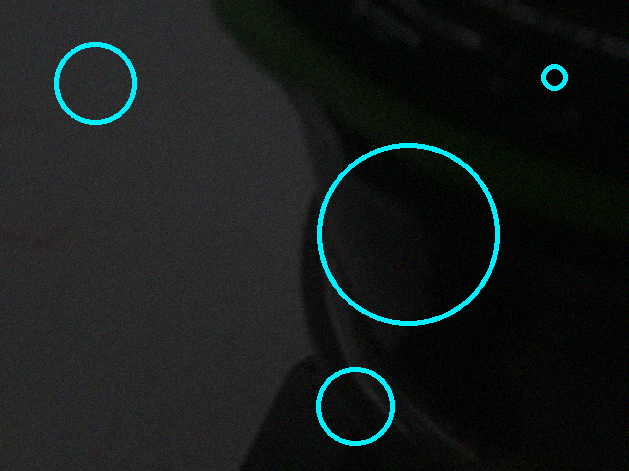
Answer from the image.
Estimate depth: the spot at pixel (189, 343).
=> 158 mm
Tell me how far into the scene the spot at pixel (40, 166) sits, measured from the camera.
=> 184 mm
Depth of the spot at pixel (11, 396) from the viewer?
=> 157 mm
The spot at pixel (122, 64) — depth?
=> 197 mm
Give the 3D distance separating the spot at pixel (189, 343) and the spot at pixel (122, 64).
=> 61 mm
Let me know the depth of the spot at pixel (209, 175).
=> 178 mm
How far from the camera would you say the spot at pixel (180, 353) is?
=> 157 mm
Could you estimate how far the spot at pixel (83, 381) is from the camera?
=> 157 mm
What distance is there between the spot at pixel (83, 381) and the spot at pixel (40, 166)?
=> 44 mm
